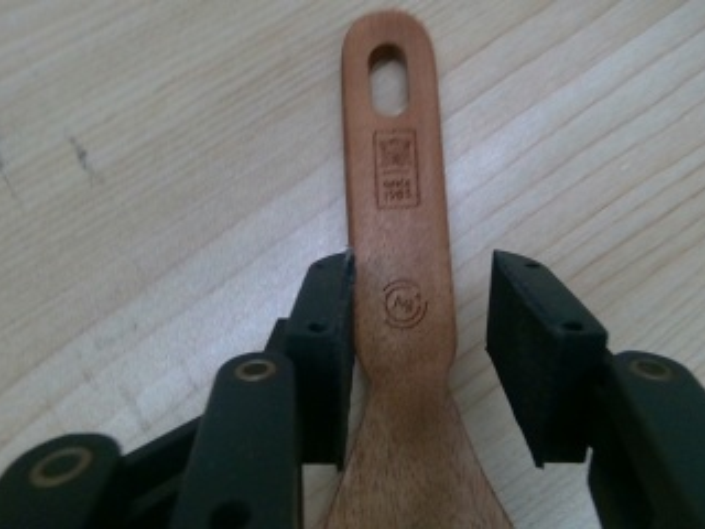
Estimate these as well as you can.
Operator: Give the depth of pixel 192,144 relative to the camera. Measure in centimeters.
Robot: 13.3
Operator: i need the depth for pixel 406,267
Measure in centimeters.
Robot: 10.2
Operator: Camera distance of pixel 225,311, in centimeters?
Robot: 12.7
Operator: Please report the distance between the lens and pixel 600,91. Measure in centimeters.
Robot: 12.7
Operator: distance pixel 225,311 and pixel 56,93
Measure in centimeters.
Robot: 8.0
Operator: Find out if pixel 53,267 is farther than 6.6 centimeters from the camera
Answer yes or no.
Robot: Yes
